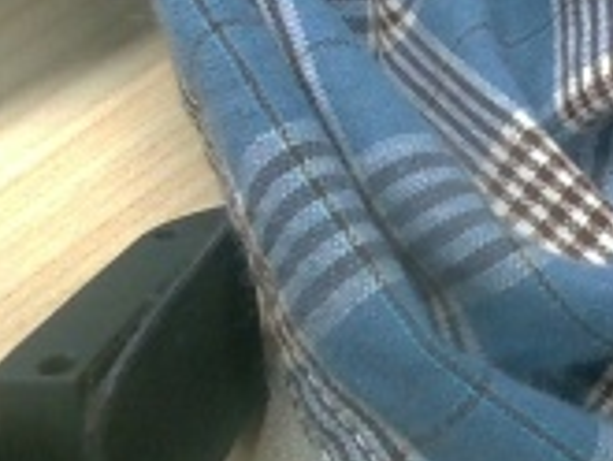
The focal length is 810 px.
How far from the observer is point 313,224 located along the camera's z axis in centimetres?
8.1

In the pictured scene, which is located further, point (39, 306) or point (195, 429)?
point (39, 306)

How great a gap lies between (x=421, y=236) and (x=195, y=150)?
4.9 cm

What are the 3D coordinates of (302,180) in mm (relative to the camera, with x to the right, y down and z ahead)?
(0, -5, 84)

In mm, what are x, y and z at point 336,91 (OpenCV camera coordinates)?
(4, -16, 93)

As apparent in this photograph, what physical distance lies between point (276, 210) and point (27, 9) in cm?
8.6

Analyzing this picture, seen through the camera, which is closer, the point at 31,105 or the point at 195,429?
the point at 195,429

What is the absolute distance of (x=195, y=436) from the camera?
81mm

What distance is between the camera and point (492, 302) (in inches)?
3.60

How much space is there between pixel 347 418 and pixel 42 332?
0.033m

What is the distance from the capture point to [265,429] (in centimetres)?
9.6

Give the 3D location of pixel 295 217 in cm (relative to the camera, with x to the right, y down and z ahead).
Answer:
(-0.1, -0.1, 8.0)

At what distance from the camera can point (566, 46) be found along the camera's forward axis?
0.325ft

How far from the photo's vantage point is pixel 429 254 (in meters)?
0.091

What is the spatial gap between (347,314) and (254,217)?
0.013 metres

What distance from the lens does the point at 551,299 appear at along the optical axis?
0.294ft

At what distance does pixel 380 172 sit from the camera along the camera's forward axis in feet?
0.298

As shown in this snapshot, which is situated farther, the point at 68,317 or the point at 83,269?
the point at 83,269

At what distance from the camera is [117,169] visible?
0.129 m

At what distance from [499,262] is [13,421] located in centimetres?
5.0

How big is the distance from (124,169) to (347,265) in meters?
0.060
